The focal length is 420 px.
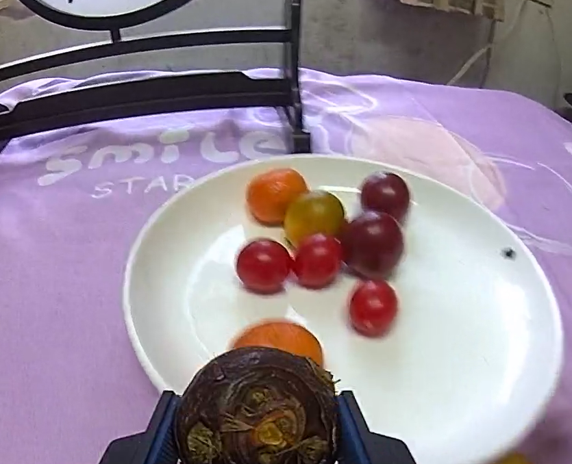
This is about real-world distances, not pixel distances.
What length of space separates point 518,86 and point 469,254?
1.077 metres

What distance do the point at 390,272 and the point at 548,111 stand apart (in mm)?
497

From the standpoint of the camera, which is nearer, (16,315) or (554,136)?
(16,315)

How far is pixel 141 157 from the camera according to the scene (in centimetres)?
37.0

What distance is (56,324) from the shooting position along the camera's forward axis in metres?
0.223

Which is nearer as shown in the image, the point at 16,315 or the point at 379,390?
the point at 379,390

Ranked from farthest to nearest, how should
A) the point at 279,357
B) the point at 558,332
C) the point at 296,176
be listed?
the point at 296,176, the point at 558,332, the point at 279,357

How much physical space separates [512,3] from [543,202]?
925 mm

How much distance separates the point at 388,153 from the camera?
39.4 cm

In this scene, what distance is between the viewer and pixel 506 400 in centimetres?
18.4

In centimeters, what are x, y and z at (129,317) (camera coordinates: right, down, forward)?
(-7.5, 4.0, 18.9)

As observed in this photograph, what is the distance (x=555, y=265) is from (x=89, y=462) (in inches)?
13.76

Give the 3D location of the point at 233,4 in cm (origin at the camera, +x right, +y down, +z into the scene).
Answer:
(-11.3, -55.4, 90.5)

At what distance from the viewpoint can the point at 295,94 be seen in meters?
0.391

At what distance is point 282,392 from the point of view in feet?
0.322

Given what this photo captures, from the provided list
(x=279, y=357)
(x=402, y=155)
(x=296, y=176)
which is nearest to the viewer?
(x=279, y=357)

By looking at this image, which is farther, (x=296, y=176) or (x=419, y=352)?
(x=296, y=176)

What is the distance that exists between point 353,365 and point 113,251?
6.96 inches

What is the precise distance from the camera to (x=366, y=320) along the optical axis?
0.216 m

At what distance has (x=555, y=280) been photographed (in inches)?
10.98

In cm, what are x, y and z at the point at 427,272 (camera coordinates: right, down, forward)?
(9.5, 2.5, 27.2)

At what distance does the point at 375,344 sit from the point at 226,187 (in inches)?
6.03

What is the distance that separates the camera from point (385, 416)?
0.187m
